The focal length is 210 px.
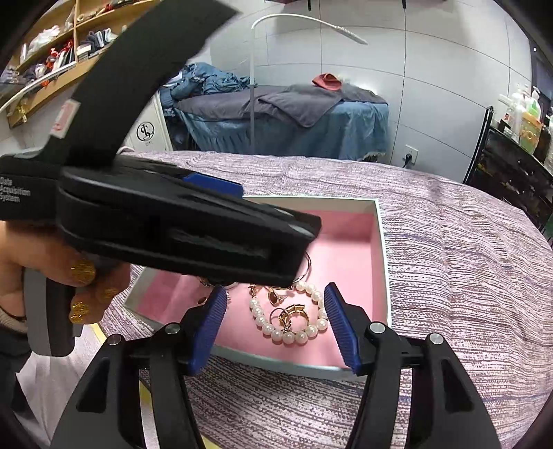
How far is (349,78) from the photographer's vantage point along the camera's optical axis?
100.8 cm

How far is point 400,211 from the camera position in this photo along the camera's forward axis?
0.23 m

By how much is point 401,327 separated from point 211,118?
1334mm

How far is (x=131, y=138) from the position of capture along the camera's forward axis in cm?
104.6

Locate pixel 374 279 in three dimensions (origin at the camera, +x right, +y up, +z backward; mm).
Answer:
(84, -40, -165)

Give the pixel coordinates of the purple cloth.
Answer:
(467, 276)

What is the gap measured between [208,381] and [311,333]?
0.09 meters

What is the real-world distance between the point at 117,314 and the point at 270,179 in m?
0.29

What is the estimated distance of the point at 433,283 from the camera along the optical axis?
151 mm

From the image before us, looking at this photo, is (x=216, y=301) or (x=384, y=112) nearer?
(x=216, y=301)

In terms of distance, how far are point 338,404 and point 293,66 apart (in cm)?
179.3

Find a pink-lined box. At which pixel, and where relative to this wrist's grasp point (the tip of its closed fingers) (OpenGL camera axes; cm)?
(376, 221), offset (8.6, 4.6, -4.0)

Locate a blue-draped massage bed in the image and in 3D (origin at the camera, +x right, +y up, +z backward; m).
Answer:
(293,113), at (0.064, 0.427, -0.674)

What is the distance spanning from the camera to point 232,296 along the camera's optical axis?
0.617ft

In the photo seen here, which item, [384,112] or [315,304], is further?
[384,112]

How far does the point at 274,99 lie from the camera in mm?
703

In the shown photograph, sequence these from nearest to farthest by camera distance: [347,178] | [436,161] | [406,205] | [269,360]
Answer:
[269,360], [406,205], [347,178], [436,161]

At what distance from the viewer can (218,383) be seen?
129mm

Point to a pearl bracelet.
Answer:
[287, 331]

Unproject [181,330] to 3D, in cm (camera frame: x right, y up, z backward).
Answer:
(-3.8, -3.9, -7.2)

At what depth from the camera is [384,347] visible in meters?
0.06
